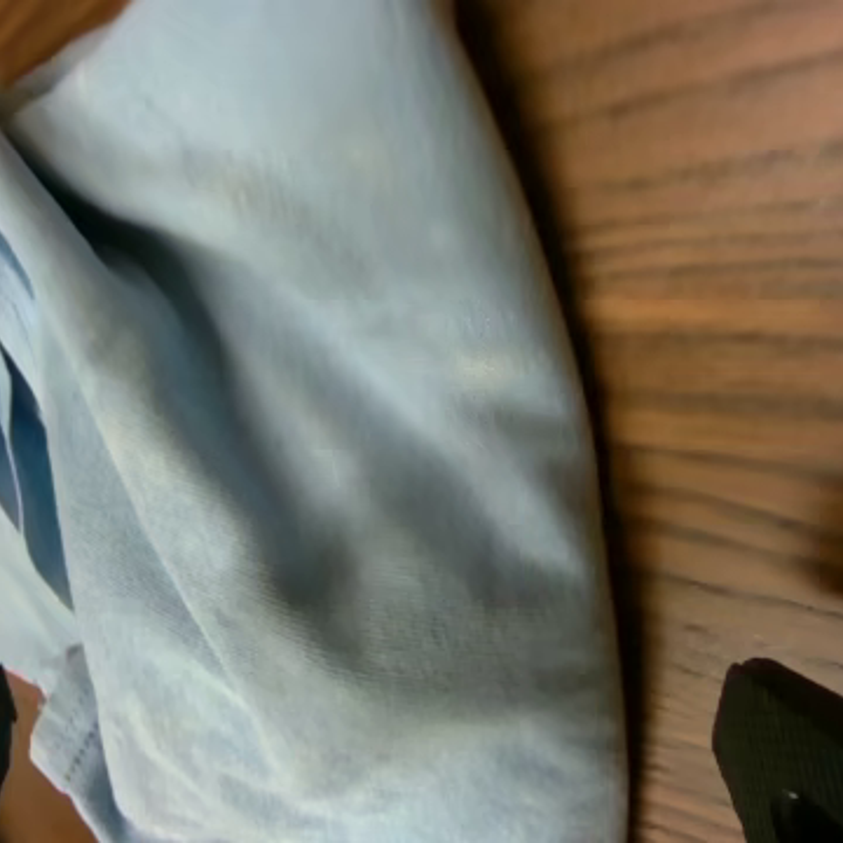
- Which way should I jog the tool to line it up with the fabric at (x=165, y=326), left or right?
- left
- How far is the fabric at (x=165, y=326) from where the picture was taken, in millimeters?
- ~144 millimetres
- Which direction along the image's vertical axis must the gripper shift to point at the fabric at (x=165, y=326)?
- up
